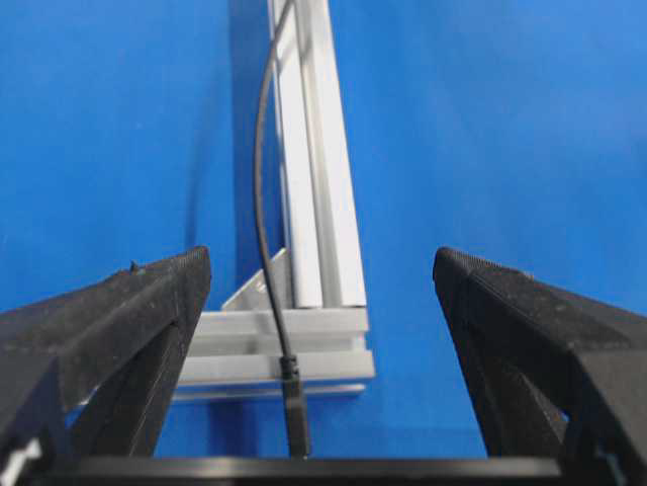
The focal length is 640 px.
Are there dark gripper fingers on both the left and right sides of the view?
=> Yes
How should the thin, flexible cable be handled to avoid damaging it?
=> Gently, without sharp bends
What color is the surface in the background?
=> Blue
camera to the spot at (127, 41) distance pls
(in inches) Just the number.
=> 14
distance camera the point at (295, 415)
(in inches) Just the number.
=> 9
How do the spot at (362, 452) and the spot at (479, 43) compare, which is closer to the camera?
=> spot at (362, 452)
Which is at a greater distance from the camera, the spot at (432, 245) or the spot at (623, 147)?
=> spot at (623, 147)
